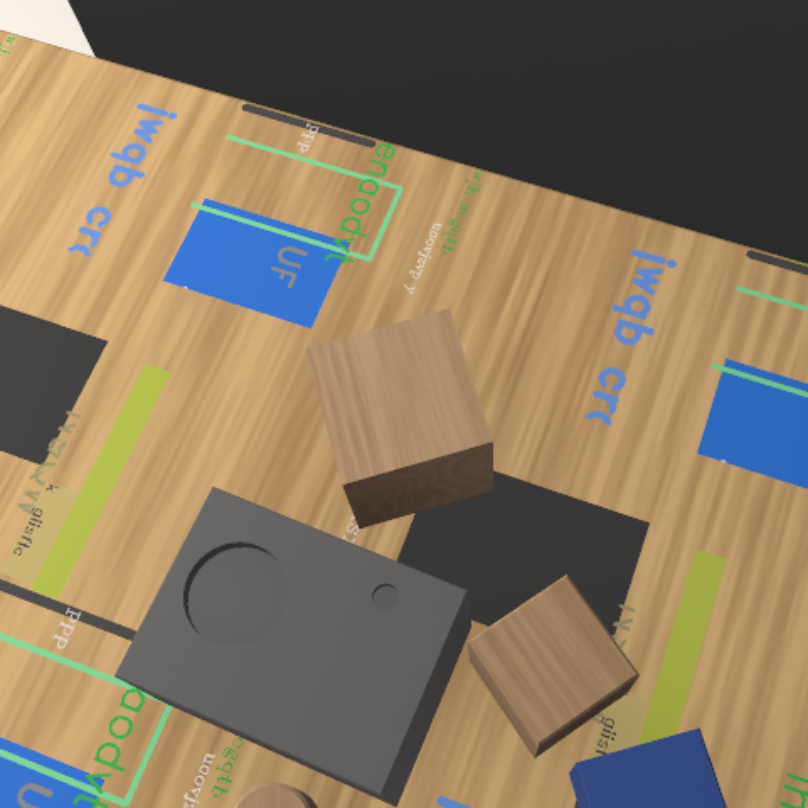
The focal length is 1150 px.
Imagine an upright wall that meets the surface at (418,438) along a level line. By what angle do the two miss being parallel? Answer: about 90 deg
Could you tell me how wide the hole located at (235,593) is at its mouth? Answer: about 0.032 m
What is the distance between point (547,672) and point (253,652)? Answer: about 0.090 m
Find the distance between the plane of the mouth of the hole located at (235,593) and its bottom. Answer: about 0.006 m
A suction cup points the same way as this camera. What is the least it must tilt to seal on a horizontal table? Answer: about 23 deg
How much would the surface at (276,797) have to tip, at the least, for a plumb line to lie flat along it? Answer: about 89 deg
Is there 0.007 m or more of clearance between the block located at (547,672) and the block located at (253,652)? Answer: no
